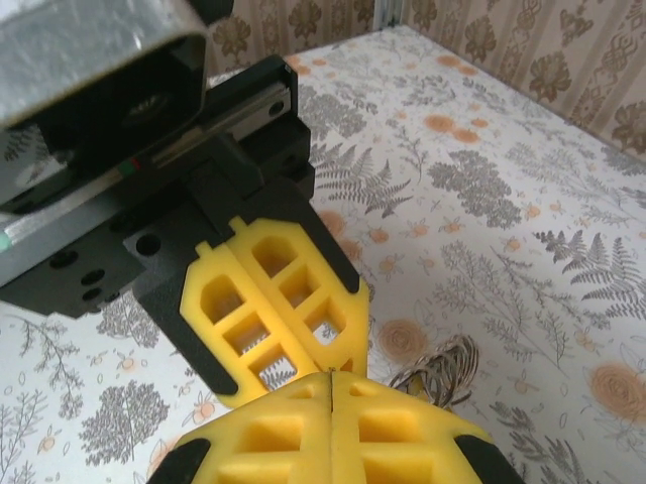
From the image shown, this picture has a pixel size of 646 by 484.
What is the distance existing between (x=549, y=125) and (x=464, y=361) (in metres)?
0.382

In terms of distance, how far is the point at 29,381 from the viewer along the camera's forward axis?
314mm

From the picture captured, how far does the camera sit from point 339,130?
0.525m

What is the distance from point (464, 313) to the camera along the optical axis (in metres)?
0.353

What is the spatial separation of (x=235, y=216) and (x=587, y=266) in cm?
39.6

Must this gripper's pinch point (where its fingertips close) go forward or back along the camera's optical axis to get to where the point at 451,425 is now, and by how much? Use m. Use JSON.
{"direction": "back", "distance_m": 0.028}

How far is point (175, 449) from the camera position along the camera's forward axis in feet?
0.200

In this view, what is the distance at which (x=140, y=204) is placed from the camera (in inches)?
4.11

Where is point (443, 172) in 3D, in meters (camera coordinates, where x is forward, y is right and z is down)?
(0.471, 0.141, -0.082)

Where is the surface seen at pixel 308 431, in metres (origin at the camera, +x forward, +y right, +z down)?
(0.066, -0.003, 0.032)

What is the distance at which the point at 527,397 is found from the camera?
305 millimetres

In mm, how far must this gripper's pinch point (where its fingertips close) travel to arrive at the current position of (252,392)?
23

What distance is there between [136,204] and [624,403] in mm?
370

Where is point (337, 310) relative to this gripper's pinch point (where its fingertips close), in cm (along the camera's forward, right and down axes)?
(2.1, 0.2, -1.6)

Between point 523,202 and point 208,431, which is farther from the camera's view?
point 523,202

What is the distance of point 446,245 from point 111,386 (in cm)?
32.7

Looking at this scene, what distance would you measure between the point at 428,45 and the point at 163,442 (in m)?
0.695

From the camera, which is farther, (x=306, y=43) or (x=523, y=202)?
(x=306, y=43)

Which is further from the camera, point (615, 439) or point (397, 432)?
point (615, 439)

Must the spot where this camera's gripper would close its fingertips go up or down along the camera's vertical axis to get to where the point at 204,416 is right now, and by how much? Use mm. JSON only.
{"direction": "down", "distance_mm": 98}

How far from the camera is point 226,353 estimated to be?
0.103 meters

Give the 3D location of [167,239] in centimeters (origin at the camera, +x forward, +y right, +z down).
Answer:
(10.6, -4.3, -0.1)

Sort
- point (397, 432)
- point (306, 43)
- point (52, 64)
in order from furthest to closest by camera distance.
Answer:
point (306, 43) > point (397, 432) > point (52, 64)

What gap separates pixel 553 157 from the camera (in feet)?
1.602

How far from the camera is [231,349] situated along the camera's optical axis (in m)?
0.103

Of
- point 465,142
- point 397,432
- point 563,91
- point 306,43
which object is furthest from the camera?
point 306,43

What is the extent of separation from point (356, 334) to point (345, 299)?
0.034 feet
